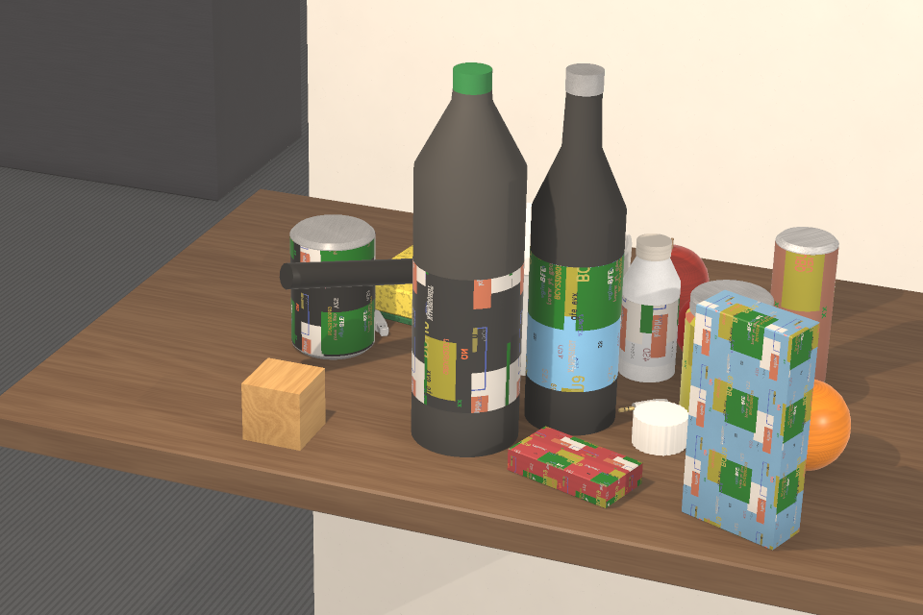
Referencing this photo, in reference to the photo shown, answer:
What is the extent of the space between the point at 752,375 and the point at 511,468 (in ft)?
0.767

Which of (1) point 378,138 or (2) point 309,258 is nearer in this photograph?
(2) point 309,258

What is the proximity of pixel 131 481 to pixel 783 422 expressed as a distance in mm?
2060

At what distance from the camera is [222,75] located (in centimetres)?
444.6

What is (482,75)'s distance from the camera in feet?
5.191

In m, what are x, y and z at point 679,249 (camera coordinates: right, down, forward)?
(0.198, -0.053, 1.911)

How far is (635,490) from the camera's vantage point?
5.382ft

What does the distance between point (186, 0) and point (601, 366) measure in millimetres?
2830

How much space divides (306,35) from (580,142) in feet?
13.320

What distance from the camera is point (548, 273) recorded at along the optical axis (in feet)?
5.476

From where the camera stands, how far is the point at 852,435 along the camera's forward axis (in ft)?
5.675

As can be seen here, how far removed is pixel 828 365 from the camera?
6.063 feet

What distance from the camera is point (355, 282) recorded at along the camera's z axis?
5.732 ft

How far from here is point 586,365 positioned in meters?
1.695

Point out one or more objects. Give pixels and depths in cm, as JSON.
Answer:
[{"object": "plug", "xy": [381, 324], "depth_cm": 188.8}, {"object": "box", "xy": [749, 417], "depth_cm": 153.7}]

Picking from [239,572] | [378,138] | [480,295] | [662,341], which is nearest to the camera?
[480,295]

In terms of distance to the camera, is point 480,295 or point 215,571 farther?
point 215,571

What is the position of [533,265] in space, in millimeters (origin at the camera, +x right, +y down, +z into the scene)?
(57, -33, 1684)
